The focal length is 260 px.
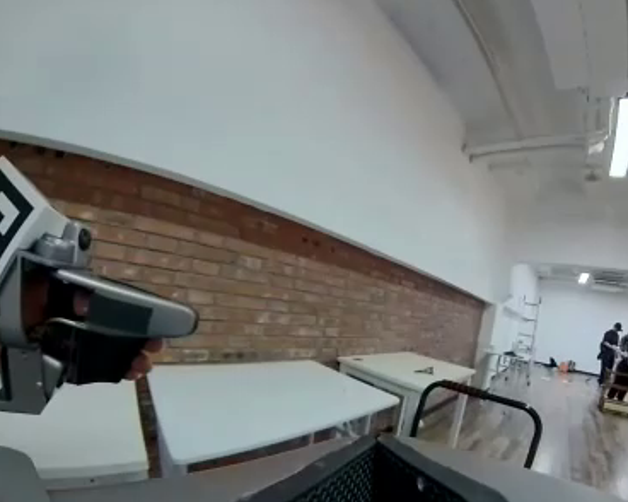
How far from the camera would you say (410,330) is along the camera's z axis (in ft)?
6.284

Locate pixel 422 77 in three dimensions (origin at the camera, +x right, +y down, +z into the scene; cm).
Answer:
(76.4, -140.8, 181.6)

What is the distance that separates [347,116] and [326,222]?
591 millimetres

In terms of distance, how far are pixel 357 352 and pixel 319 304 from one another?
1.499 ft

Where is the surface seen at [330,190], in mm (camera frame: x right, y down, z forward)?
(73, -293, 1270)

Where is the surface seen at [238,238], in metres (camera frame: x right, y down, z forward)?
(-0.324, -0.059, 1.134)

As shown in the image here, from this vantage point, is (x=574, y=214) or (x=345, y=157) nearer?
(x=345, y=157)

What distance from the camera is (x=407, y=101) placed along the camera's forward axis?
5.497 ft

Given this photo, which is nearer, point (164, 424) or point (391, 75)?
point (164, 424)

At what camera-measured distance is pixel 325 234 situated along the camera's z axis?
1410 millimetres

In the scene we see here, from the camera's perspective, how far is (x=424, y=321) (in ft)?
6.735

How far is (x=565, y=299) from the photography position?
401.5cm

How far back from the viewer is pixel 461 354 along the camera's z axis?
8.718 ft

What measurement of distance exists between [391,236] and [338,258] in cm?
37.1

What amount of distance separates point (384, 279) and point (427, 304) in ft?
2.258

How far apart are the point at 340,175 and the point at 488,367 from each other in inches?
132.27

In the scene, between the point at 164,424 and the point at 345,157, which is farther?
the point at 345,157

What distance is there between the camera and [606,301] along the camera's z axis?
129.57 inches

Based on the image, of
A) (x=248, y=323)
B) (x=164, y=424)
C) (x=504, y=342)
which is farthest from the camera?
(x=504, y=342)

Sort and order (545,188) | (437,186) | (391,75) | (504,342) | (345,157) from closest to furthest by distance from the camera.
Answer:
1. (345,157)
2. (391,75)
3. (437,186)
4. (545,188)
5. (504,342)

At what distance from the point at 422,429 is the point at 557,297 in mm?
5129

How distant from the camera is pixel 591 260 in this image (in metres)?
2.162

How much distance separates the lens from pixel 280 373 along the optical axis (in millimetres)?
1032
